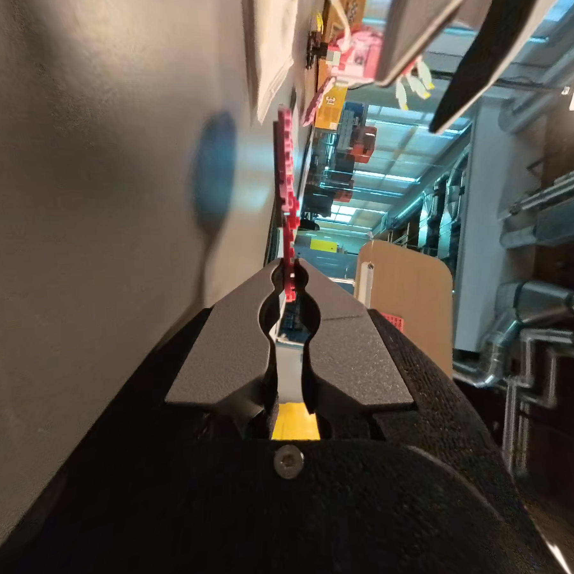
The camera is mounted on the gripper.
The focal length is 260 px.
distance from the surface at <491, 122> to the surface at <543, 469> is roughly 363 cm
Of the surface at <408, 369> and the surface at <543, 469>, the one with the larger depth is the surface at <543, 469>.
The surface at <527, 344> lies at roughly 231 cm from the camera.
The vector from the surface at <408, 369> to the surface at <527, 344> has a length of 316 cm.
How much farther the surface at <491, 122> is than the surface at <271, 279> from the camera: 279 cm.
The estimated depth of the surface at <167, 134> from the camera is 7 cm.
